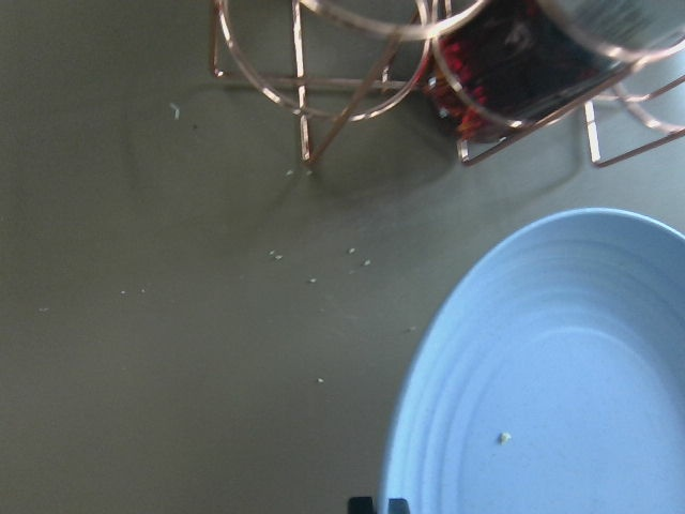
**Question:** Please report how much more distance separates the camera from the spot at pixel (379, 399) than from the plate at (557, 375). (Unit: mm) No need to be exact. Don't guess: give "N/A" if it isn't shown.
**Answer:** approximately 41mm

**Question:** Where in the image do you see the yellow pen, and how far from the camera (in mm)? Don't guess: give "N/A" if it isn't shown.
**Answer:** N/A

